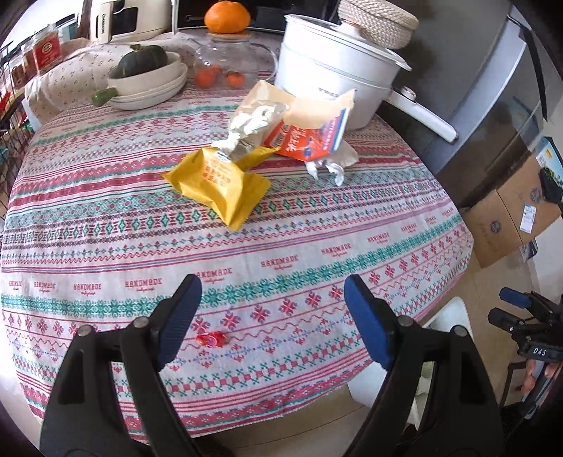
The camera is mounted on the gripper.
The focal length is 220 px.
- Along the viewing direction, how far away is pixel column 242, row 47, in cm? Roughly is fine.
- Around 30 centimeters.
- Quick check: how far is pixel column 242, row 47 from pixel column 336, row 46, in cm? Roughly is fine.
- Around 18 centimeters.
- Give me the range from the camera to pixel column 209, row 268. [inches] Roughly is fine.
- Around 8 inches.
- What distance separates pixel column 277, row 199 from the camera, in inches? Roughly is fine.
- Around 10 inches.
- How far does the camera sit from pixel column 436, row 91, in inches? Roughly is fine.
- Around 14 inches.
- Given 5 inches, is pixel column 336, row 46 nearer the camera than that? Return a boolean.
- False
